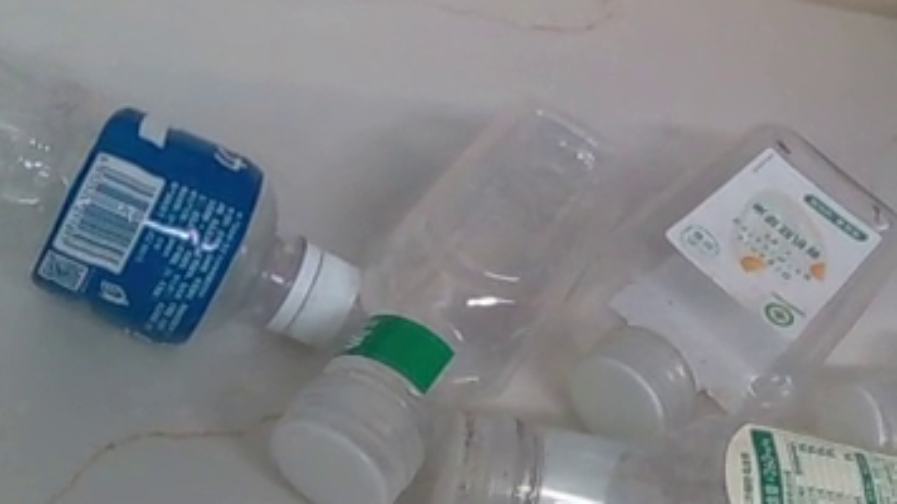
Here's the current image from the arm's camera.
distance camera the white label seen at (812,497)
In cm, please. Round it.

about 29 cm

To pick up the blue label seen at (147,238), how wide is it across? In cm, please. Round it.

about 4 cm

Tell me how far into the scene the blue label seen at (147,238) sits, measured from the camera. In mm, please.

about 271 mm

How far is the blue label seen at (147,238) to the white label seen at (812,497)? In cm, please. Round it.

about 20 cm

